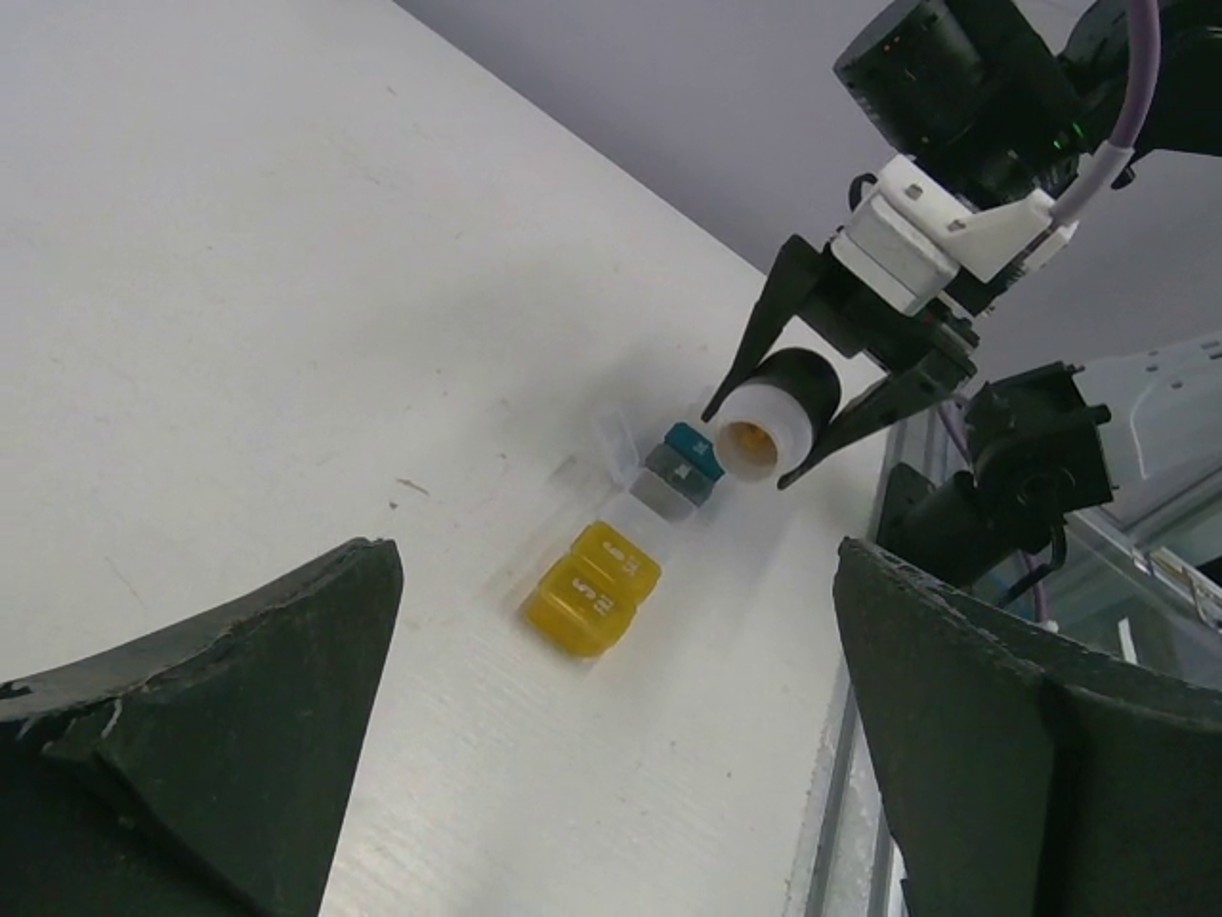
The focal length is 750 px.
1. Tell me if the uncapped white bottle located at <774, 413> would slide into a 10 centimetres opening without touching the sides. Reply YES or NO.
YES
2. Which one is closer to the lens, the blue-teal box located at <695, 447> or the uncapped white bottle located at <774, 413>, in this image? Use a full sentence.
Comparing the blue-teal box located at <695, 447> and the uncapped white bottle located at <774, 413>, the smaller distance from the camera belongs to the uncapped white bottle.
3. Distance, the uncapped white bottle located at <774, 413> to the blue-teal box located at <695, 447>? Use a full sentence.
The segment joining the uncapped white bottle located at <774, 413> and the blue-teal box located at <695, 447> has a length of 79 millimetres.
